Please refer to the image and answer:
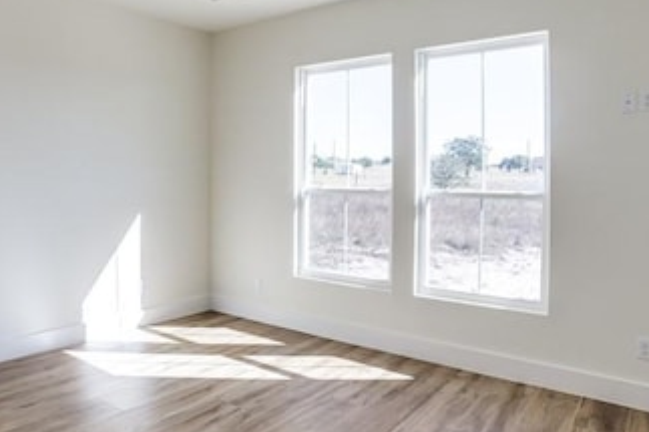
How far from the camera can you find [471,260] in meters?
4.21

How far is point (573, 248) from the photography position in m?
3.79

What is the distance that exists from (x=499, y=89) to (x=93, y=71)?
2.99 m

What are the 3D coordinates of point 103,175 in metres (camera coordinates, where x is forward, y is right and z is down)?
(4.35, -1.81, -0.33)

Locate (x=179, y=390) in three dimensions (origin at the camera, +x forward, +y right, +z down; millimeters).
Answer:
(3461, -909, 1076)

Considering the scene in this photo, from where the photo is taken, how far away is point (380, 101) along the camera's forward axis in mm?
4530

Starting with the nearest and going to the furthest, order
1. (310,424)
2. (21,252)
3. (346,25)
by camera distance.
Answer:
(310,424)
(21,252)
(346,25)

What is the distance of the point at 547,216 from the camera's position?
3875 mm

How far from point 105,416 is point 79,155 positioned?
2063 millimetres

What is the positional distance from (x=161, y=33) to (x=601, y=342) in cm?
397

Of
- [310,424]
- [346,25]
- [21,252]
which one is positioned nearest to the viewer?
[310,424]

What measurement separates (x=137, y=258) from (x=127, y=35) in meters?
1.91

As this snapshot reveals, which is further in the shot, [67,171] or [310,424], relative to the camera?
[67,171]

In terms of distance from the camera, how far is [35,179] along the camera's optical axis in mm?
3844

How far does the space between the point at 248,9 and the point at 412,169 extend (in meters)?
1.87

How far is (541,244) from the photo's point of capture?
3.94 m

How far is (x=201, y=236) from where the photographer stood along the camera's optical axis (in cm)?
534

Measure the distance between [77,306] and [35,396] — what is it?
1104mm

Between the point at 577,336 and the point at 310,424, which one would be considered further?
the point at 577,336

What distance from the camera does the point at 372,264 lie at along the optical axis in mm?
4659

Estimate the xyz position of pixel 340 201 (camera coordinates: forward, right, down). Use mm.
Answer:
(4813, 100, -128)

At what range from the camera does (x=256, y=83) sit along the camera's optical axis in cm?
504

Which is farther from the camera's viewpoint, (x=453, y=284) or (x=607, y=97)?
(x=453, y=284)
